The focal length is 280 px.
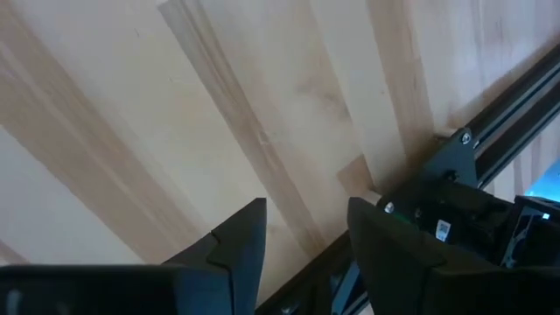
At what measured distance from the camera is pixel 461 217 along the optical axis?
221mm

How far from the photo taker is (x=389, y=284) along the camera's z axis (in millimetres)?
74

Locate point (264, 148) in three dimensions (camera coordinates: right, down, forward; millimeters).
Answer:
(-12, -8, 200)

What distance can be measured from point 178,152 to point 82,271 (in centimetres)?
14.4

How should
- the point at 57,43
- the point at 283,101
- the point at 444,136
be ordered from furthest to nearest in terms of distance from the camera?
1. the point at 444,136
2. the point at 283,101
3. the point at 57,43

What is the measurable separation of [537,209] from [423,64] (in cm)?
14.1

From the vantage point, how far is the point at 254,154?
19.7 centimetres

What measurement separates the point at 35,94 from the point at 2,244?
0.262ft

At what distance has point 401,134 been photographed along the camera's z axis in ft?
0.855

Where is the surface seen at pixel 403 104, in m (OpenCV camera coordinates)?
(0.109, -0.049, 0.252)

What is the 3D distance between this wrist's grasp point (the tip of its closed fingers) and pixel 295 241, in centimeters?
13.7

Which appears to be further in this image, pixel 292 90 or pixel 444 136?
pixel 444 136

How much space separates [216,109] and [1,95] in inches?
3.95

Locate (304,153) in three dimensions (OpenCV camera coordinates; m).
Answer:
(0.018, -0.005, 0.217)

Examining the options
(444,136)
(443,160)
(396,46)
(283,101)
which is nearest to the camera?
(283,101)

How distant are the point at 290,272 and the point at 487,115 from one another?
0.269m

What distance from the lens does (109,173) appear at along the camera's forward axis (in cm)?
15.9

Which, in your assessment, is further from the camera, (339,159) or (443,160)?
(443,160)

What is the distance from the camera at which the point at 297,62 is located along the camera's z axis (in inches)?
7.62

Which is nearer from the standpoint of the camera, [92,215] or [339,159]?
[92,215]

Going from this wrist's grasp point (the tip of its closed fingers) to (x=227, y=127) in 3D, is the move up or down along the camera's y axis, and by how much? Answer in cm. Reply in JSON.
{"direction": "up", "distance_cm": 3.9}

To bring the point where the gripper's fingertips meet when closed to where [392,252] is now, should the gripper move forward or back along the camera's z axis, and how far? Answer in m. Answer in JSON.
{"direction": "back", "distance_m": 0.037}

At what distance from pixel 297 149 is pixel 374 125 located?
0.253ft

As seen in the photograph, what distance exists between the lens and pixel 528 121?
34.0 cm

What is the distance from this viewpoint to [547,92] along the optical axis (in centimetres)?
34.5

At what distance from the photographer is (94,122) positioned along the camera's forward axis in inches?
5.86

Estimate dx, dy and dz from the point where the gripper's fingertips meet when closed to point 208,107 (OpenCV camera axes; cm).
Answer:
(-5.5, -5.1, 6.5)
